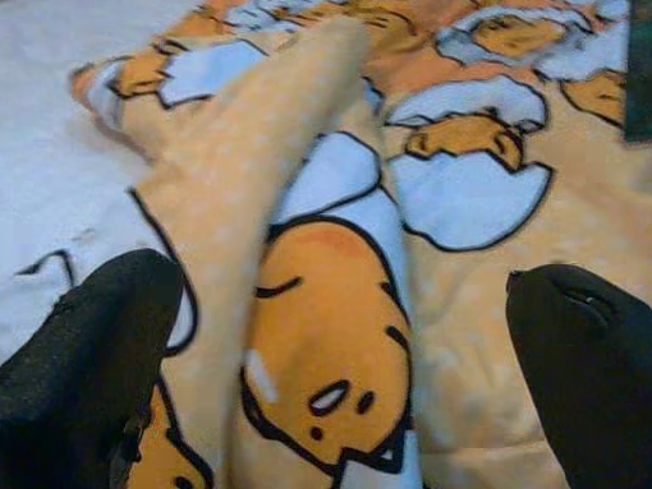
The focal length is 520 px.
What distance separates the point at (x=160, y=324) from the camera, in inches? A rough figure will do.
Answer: About 4 inches
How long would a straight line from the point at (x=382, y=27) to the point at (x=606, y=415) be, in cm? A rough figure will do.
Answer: About 64 centimetres
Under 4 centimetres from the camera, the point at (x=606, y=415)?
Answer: No
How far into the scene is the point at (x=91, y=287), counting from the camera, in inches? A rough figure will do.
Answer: About 3 inches
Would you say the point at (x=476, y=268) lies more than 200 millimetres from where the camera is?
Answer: Yes
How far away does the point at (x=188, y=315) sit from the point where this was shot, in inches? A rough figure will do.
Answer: About 11 inches
